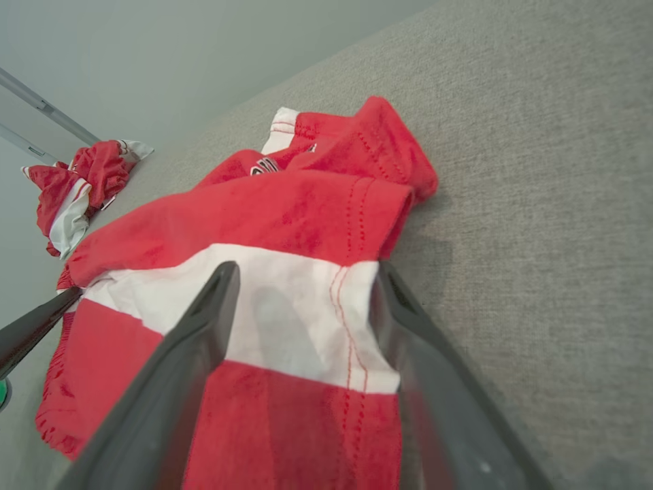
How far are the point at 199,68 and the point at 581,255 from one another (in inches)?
29.11

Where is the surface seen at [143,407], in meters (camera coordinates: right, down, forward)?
(-0.034, 0.031, 0.060)

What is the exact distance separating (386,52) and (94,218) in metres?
0.428

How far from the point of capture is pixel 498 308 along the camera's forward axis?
11.4cm

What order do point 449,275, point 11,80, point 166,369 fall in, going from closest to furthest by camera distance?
1. point 166,369
2. point 449,275
3. point 11,80

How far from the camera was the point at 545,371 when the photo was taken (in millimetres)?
100

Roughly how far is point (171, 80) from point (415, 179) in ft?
2.467

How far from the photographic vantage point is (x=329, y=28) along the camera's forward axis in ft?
1.802

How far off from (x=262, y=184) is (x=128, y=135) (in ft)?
3.146

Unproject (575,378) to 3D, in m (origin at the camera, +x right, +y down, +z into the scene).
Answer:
(0.067, 0.036, 0.096)

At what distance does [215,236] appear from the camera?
0.136m

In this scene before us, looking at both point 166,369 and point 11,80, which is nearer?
point 166,369

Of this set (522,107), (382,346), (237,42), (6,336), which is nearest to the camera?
(382,346)

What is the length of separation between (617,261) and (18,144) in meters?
1.145

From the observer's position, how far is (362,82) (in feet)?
0.763

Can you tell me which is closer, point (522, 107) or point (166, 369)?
point (166, 369)

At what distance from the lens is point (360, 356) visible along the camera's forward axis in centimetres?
10.4

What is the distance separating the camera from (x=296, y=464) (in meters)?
0.098

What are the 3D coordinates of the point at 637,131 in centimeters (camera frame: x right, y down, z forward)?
(10.5, -3.9, 12.0)

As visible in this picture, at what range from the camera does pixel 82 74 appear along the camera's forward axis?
0.717 metres

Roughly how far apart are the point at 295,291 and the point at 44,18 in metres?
0.888

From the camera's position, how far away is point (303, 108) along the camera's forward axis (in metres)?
0.258

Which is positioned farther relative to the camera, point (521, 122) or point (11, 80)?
point (11, 80)
